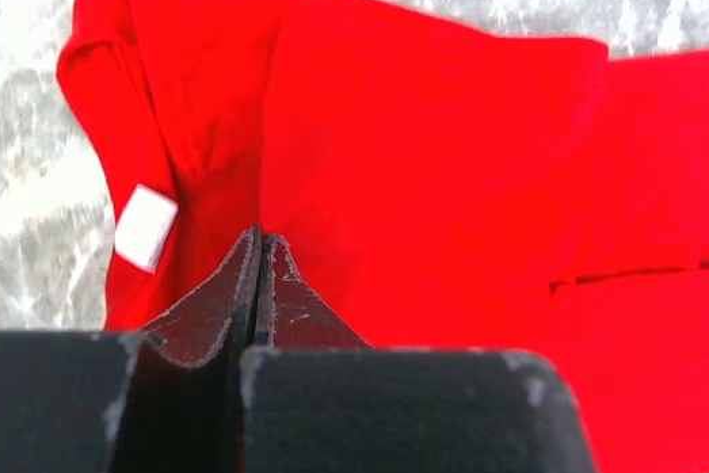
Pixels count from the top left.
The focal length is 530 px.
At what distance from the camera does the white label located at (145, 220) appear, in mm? 197mm
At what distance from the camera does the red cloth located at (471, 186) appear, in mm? 240mm
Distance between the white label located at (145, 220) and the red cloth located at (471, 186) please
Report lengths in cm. 14cm
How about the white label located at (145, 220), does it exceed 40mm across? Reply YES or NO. NO
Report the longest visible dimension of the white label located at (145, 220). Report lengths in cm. 3cm
